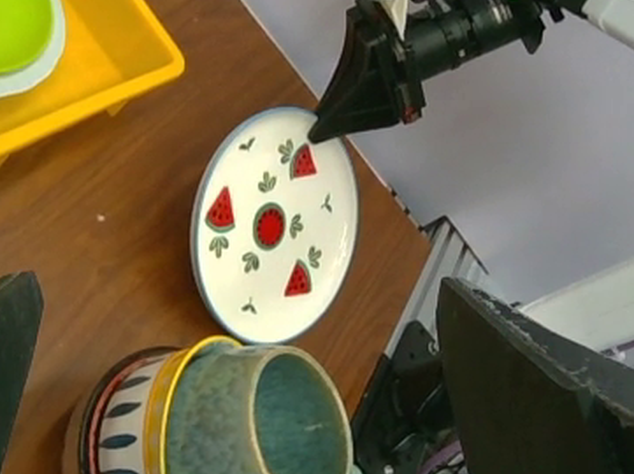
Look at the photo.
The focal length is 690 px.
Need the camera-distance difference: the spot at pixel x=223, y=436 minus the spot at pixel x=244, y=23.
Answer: -43.0cm.
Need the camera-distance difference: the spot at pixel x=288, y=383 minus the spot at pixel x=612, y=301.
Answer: -11.9cm.
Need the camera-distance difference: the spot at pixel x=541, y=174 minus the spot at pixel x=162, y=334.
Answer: 30.9cm.
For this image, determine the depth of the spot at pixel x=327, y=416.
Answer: 42.1cm.
